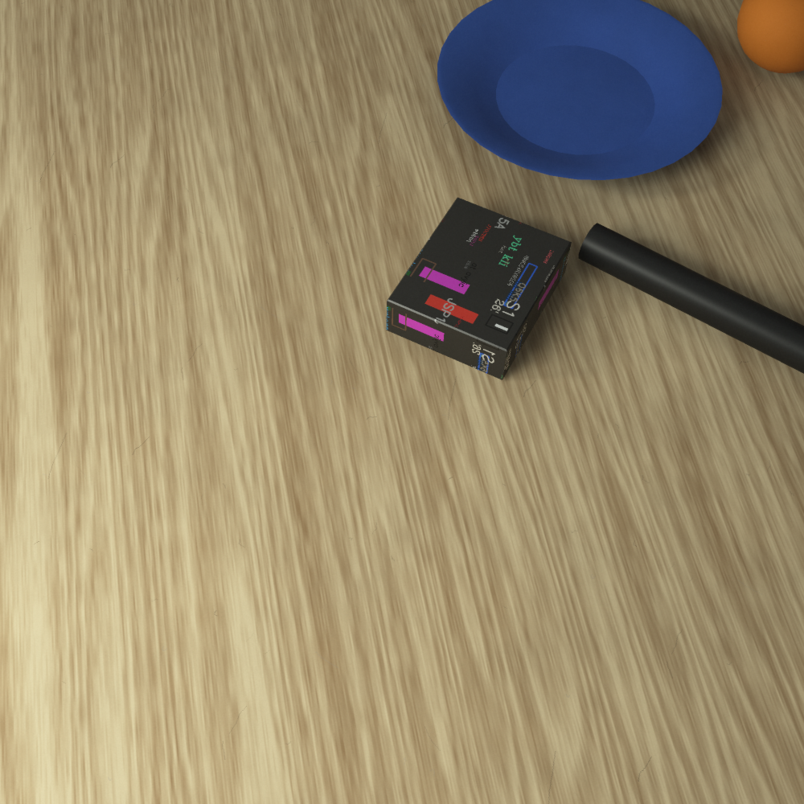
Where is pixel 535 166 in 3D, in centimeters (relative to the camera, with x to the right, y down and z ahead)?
(8.5, -15.0, 75.7)

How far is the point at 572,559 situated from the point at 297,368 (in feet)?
0.634

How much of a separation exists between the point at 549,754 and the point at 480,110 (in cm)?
43.3

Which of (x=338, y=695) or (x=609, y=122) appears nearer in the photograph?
(x=338, y=695)

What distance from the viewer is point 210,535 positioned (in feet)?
2.070

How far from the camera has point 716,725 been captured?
0.580 metres

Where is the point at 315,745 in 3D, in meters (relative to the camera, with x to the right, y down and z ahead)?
(-0.041, 0.165, 0.570)

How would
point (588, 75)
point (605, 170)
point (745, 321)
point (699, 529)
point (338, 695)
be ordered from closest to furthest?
point (338, 695) → point (699, 529) → point (745, 321) → point (605, 170) → point (588, 75)

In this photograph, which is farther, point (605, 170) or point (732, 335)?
point (605, 170)

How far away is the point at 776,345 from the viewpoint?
0.686m

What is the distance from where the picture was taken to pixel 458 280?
694 mm

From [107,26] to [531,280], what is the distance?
1.264 ft

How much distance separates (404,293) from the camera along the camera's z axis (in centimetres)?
68.8

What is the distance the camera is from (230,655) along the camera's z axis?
0.594 meters

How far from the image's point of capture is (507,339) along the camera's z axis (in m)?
0.671

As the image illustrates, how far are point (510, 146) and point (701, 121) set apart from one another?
0.129 metres

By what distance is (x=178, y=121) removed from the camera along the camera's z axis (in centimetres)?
80.4

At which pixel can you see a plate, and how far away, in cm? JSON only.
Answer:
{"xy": [580, 85], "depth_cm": 82.7}
